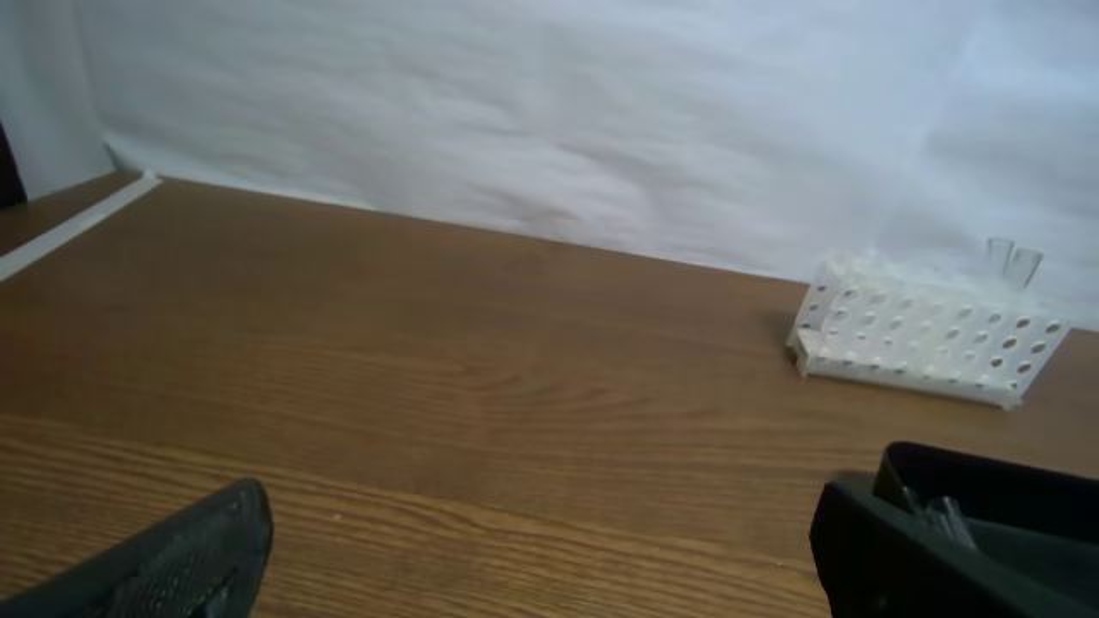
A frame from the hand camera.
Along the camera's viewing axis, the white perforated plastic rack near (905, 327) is 0.434 meters out.
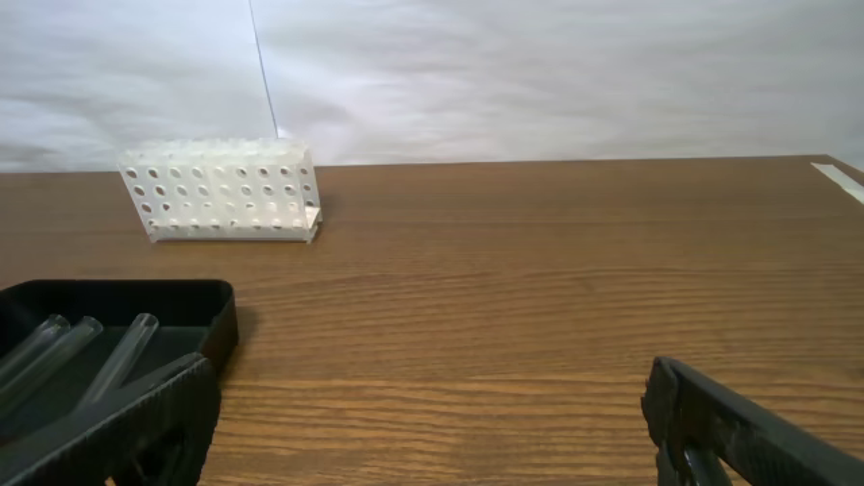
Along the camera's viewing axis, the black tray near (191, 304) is 0.339 meters out.
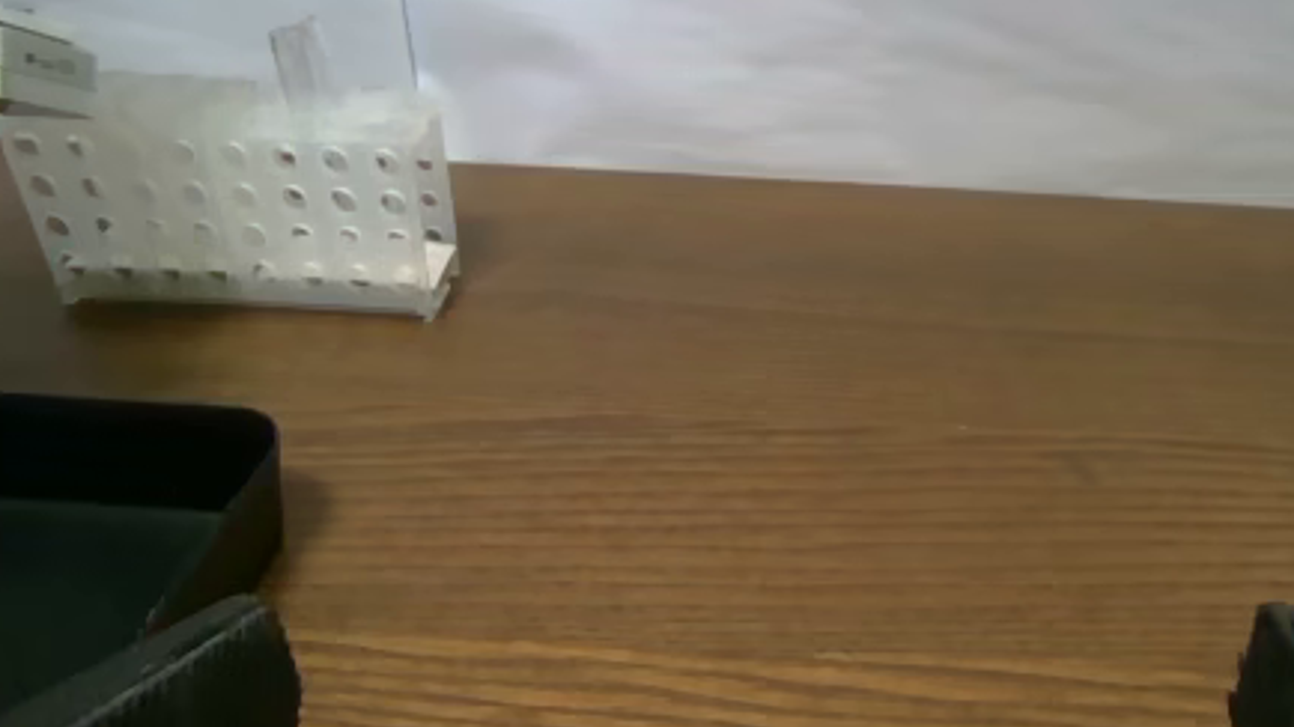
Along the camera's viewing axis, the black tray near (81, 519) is 0.338 meters out.
